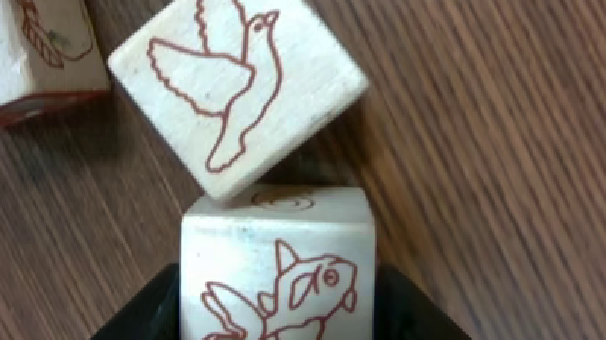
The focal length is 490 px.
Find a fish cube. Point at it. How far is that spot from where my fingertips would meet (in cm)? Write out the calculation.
Where the fingertips would meet: pixel (281, 286), depth ≈ 9.5 cm
Fish cube: pixel (278, 249), depth ≈ 7.4 cm
Forward = object depth − fingertip depth = 7.4 − 9.5 = -2.1 cm
Right of the fingertips ≈ 0.0 cm
Down from the fingertips ≈ -1.3 cm
Straight-line distance = √(forward² + right² + down²) = √((-2.1)² + 0.0² + (-1.3)²) = 2.5 cm
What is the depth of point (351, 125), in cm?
10.2
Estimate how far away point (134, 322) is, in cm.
6.8
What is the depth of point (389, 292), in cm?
7.9
